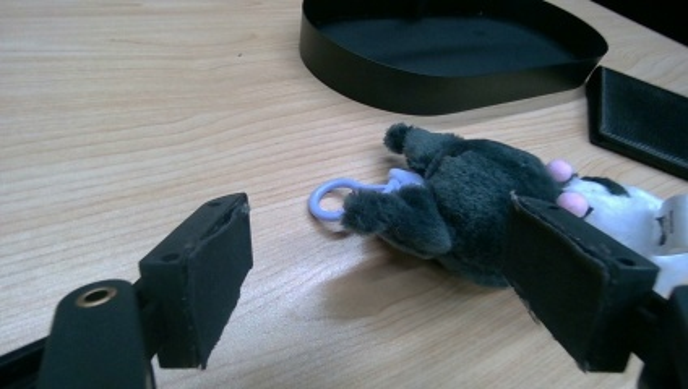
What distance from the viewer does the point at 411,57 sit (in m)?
0.29

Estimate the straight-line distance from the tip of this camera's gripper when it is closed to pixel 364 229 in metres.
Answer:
0.01

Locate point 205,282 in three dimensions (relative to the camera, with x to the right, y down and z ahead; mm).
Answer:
(-28, 18, 72)

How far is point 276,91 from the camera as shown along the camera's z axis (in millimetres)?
229

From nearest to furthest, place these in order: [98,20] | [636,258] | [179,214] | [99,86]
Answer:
1. [636,258]
2. [179,214]
3. [99,86]
4. [98,20]

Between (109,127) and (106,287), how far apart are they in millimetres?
154

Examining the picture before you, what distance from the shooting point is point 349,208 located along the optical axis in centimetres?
12.4

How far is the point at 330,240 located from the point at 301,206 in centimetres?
2.3

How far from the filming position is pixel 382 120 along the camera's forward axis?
22.8cm

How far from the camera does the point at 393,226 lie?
12.6cm

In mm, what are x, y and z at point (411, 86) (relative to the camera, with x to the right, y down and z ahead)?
(42, -68, 222)

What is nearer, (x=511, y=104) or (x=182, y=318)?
(x=182, y=318)

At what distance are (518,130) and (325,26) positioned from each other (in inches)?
6.92

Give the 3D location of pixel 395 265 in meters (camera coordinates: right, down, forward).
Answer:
(0.023, 0.031, 0.156)

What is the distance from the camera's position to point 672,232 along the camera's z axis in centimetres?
11.7

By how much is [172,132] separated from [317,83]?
0.335ft

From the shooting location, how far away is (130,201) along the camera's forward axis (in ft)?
0.51

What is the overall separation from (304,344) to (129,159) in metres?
0.12

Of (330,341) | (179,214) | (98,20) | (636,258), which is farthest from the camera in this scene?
(98,20)

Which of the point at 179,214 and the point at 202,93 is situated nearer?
the point at 179,214

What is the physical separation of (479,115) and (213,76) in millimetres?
185

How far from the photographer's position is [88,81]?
0.20 meters

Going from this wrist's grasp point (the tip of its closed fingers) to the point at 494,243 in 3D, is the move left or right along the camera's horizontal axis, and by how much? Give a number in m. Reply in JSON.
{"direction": "right", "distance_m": 0.045}

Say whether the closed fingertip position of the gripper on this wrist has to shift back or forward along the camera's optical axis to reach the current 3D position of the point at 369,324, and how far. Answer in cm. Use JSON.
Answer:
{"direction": "forward", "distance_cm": 2.2}

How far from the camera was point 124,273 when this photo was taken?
0.13 m

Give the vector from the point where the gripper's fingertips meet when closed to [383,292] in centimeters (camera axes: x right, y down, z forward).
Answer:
(0.7, 3.3, 3.3)
